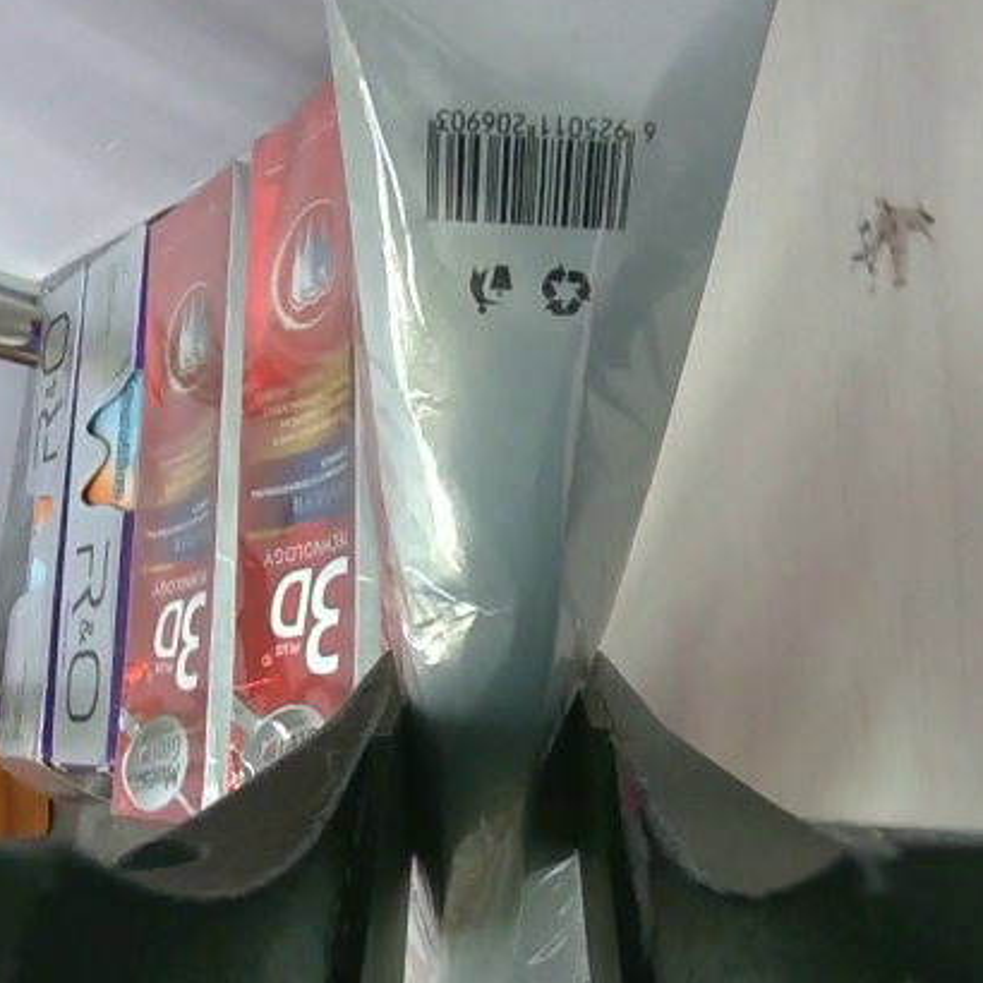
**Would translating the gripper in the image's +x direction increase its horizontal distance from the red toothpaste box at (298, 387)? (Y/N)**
Y

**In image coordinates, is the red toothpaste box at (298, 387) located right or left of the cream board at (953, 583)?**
Left

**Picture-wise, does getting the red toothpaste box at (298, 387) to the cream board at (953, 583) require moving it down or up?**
Down

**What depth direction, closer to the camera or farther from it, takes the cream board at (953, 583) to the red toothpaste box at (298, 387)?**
Farther

